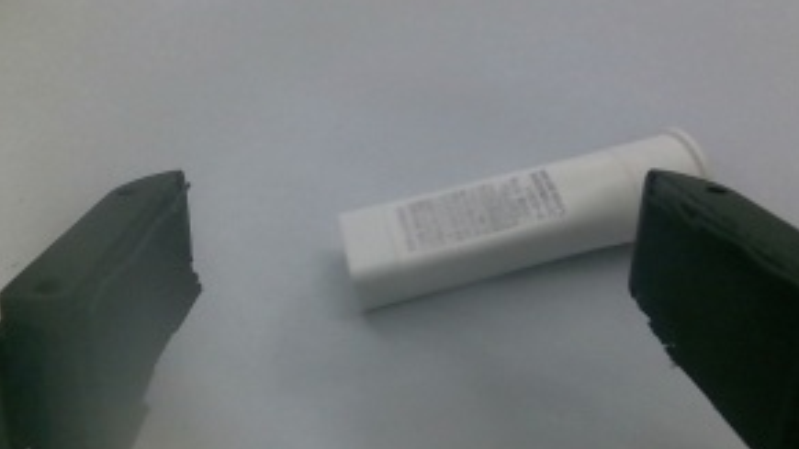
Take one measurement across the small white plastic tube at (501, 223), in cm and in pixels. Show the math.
Real size ≈ 8.7 cm
Endpoints: (347, 263), (705, 172)
Size in pixels = √((705 − 347)² + (263 − 172)²) = 369 px
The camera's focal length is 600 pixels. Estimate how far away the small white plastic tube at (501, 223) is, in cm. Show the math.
Depth = focal length × real size ÷ size in pixels = 600 × 8.7 ÷ 369 = 14.1 cm
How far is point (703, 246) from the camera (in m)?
0.08
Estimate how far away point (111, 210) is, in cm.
8.3
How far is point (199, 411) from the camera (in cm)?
14.1
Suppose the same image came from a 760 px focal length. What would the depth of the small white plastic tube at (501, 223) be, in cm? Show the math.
Depth = focal length × real size ÷ size in pixels = 760 × 8.7 ÷ 369 = 17.9 cm
